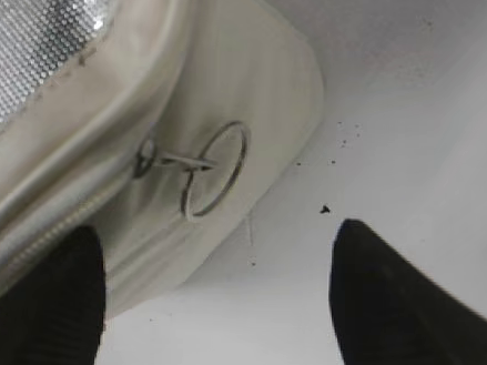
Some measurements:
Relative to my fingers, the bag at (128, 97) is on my left.
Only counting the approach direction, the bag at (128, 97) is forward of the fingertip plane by 0.6 cm.
